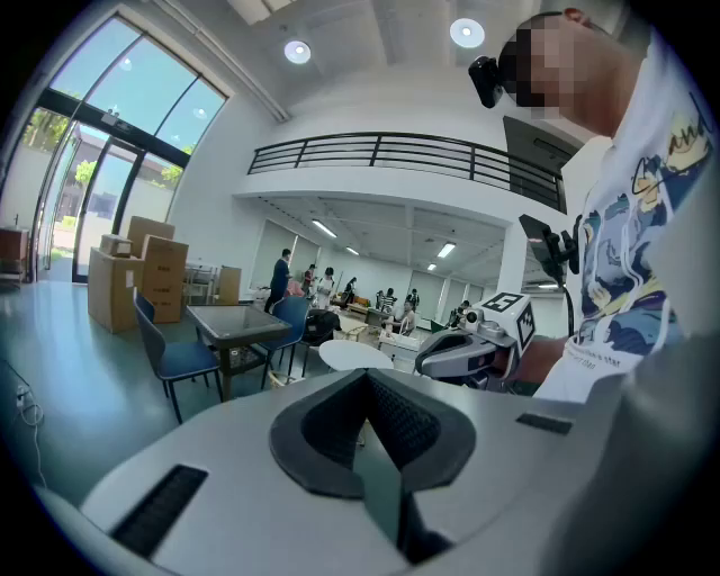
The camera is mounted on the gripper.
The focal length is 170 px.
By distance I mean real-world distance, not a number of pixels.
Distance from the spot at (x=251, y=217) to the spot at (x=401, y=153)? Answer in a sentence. distance from the spot at (x=401, y=153) to the spot at (x=251, y=217) is roughly 4.01 m
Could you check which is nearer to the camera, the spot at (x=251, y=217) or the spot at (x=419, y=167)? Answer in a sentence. From the camera's viewpoint, the closer of the spot at (x=251, y=217) and the spot at (x=419, y=167) is the spot at (x=419, y=167).
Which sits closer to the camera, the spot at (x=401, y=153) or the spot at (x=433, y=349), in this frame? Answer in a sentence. Of the spot at (x=433, y=349) and the spot at (x=401, y=153), the one nearer the lens is the spot at (x=433, y=349).
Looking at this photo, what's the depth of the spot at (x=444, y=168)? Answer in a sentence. Along the camera's viewing axis, the spot at (x=444, y=168) is 2.21 m out.
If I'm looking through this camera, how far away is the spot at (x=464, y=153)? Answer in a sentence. In camera coordinates, the spot at (x=464, y=153) has a depth of 2.09 m.
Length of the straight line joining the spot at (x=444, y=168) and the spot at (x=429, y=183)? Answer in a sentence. The distance from the spot at (x=444, y=168) to the spot at (x=429, y=183) is 0.57 m.
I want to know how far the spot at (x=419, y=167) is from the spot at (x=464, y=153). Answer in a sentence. As the crow flies, the spot at (x=419, y=167) to the spot at (x=464, y=153) is 0.82 m.
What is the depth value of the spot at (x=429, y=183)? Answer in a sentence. Looking through the camera, the spot at (x=429, y=183) is about 2.10 m away.
